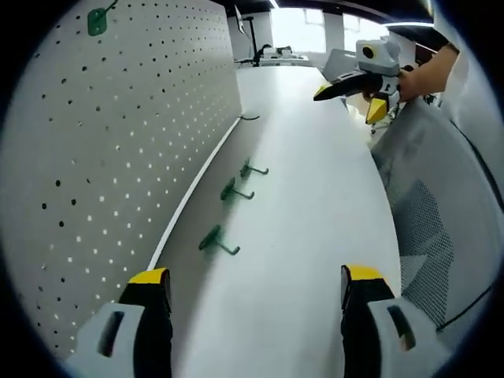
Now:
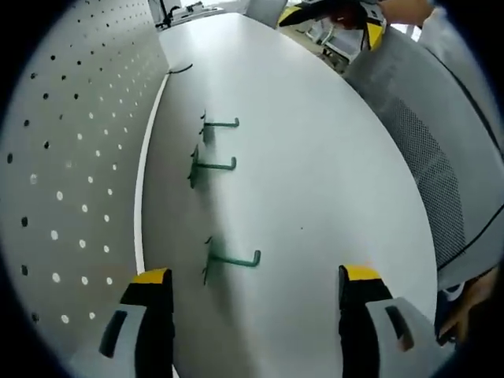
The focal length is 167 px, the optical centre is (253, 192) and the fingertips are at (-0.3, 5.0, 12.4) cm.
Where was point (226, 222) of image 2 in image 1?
[230, 224]
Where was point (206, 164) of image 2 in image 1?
[235, 191]
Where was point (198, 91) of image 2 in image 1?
[252, 142]
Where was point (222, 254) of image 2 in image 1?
[219, 239]
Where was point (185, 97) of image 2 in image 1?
[242, 143]
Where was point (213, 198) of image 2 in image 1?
[231, 209]
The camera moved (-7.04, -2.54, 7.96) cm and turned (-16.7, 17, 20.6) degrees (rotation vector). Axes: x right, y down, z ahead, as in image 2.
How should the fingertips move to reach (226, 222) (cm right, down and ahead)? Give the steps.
Same point in image 1: (230, 224)
Lens distortion: small
Without the rotation = (230, 224) rotated by (16.7, -17, -20.6) degrees = (183, 192)
Parallax in x = 183 - 226 = -43 px
Pixels from centre = 183 - 253 = -70 px
Depth = (focal length * move right - pixels from centre * move ahead) / parallax = (167 * (-7.04) - (-70) * 7.96) / (-43) = (-1175.68 - (-557.2)) / (-43) = -618.48 / (-43) = 14.4 cm
Right of the camera = (x - centre x) * depth / focal length = (226 - 253) * 14.4 / 167 = -2.3 cm
Down from the camera = (y - centre y) * depth / focal length = (222 - 192) * 14.4 / 167 = 2.6 cm
From the fingertips = (right, down, depth) - fingertips = (-2.3, 2.6, 14.4) - (-0.3, 5.0, 12.4) = (-2.0, -2.4, 2.0) cm
Between the fingers? no
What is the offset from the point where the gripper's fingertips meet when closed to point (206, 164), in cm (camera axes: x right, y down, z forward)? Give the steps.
Same point in image 1: (235, 191)
Lens distortion: small
Without the rotation = (235, 191) rotated by (16.7, -17, -20.6) degrees = (172, 156)
Parallax in x = 172 - 206 = -34 px
Pixels from centre = 172 - 253 = -81 px
Depth = (focal length * move right - pixels from centre * move ahead) / parallax = (167 * (-7.04) - (-81) * 7.96) / (-34) = (-1175.68 - (-644.76)) / (-34) = -530.92 / (-34) = 15.6 cm
Right of the camera ≈ -4.6 cm
Down from the camera ≈ -2.7 cm
From the fingertips = (right, down, depth) - fingertips = (-4.6, -2.7, 15.6) - (-0.3, 5.0, 12.4) = (-4.3, -7.7, 3.2) cm
Between the fingers? no
